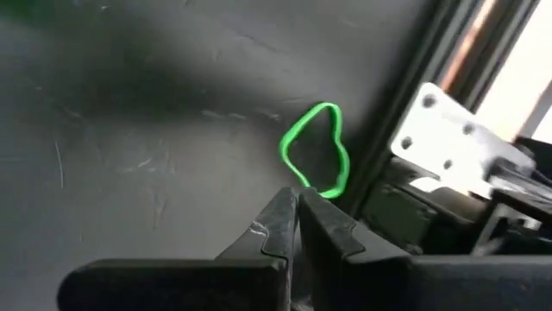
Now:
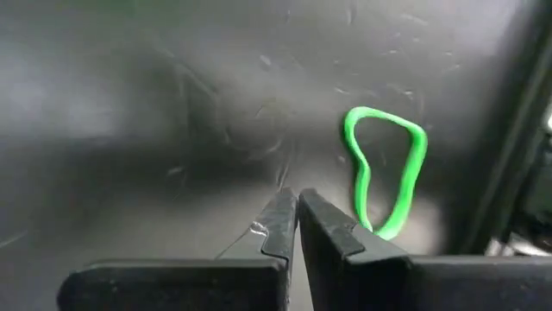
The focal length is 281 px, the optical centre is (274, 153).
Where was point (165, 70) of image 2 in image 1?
[35, 101]
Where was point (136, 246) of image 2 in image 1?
[24, 239]
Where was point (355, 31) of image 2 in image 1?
[221, 65]
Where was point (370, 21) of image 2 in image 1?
[236, 56]
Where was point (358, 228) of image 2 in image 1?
on the gripper
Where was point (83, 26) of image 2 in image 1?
out of view
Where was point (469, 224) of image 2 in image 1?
hidden
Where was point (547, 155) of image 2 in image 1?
[386, 169]
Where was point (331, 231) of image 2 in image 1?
on the gripper
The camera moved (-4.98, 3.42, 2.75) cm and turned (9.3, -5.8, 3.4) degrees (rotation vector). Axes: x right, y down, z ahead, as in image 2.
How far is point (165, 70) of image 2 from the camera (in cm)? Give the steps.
Match in image 1: (35, 101)
Lens distortion: small
With the camera's turn undone = (35, 101) rotated by (-9.3, 5.8, -3.4) degrees = (82, 161)
Parallax in y = 161 - 70 = 91 px
Pixels from centre = 161 - 153 = 8 px
Depth = (focal length * move down - pixels from centre * move ahead) / parallax = (281 * 3.42 - 8 * 2.75) / 91 = (961.02 - 22) / 91 = 939.02 / 91 = 10.3 cm
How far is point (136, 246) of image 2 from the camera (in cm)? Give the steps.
Match in image 1: (24, 239)
Lens distortion: small
With the camera's turn undone = (24, 239) rotated by (-9.3, 5.8, -3.4) degrees = (63, 297)
Parallax in x = 63 - 136 = -73 px
Pixels from centre = 63 - 274 = -211 px
Depth = (focal length * move right - pixels from centre * move ahead) / parallax = (281 * (-4.98) - (-211) * 2.75) / (-73) = (-1399.38 - (-580.25)) / (-73) = -819.13 / (-73) = 11.2 cm
